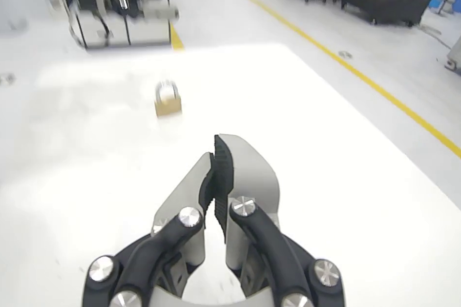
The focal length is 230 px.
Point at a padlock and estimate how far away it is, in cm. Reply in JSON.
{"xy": [168, 101], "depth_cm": 39.3}
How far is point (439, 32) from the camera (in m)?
3.064
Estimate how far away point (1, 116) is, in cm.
131.6
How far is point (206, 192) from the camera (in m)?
0.105
